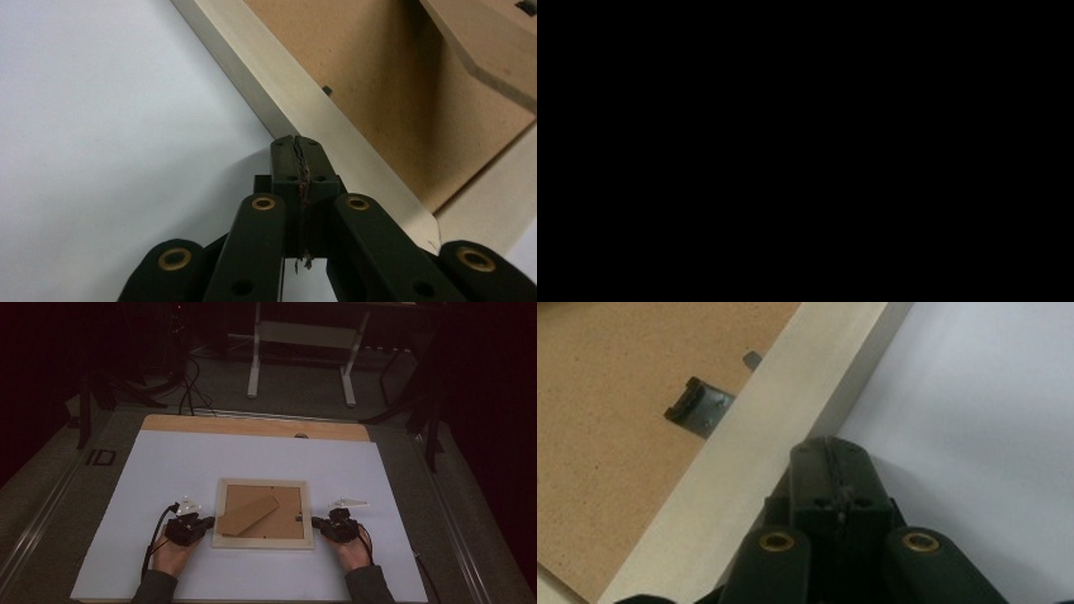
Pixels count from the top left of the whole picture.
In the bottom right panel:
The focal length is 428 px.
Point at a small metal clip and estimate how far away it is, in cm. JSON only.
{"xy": [698, 405], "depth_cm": 13.5}
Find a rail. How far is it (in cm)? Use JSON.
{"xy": [798, 405], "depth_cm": 10.8}
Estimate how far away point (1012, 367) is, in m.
0.116
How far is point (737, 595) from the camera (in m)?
0.059
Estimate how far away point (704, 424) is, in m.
0.129
